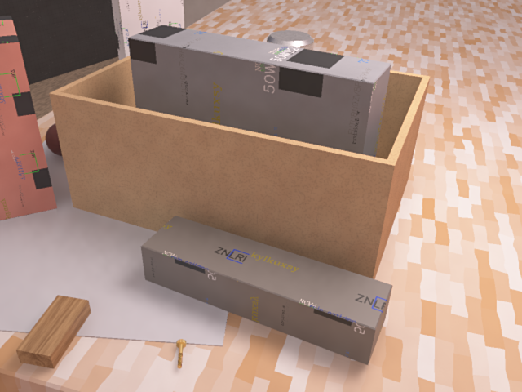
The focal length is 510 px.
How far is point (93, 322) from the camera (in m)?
0.380
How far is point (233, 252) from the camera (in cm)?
39.5
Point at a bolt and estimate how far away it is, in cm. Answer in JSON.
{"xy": [180, 346], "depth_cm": 35.8}
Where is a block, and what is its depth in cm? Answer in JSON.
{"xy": [54, 331], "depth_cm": 35.4}
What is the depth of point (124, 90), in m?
0.529
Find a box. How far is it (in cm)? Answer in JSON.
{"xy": [269, 287], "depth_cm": 36.4}
